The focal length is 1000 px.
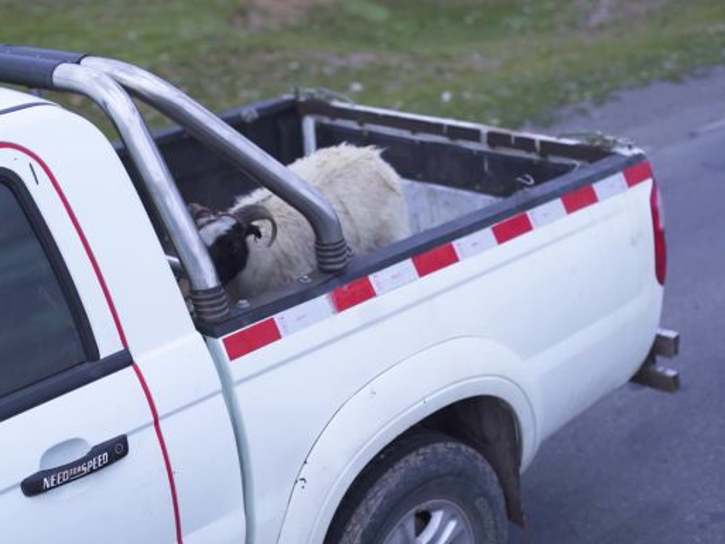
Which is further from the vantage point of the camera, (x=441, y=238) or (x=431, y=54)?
(x=431, y=54)

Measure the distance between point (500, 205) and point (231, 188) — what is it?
189cm

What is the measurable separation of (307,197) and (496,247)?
713 millimetres

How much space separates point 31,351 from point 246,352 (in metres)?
0.56

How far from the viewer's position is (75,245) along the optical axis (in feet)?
7.88

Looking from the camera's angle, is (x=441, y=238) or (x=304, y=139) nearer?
(x=441, y=238)

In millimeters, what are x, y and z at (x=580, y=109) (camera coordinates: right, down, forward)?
(2163, -1618, 10086)

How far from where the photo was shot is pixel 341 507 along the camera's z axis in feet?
9.93

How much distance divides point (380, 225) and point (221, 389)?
184 cm

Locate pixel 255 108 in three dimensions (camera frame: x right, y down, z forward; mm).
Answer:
(-541, -826, 5031)

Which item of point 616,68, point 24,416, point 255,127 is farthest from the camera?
point 616,68

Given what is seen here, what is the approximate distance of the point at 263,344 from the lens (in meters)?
2.69

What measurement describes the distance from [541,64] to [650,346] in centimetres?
849

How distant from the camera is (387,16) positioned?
49.5 feet

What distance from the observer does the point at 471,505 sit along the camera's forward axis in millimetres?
3346

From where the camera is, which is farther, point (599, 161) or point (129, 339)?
point (599, 161)

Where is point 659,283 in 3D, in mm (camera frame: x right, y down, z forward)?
(1123, 43, 3854)

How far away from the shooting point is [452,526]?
331 centimetres

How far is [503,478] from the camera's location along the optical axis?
11.6 ft

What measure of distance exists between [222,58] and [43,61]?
9691 mm

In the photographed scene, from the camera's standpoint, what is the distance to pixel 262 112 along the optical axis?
5052 millimetres

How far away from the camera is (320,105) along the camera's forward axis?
201 inches

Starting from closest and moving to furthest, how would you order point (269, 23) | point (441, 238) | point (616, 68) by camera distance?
point (441, 238)
point (616, 68)
point (269, 23)
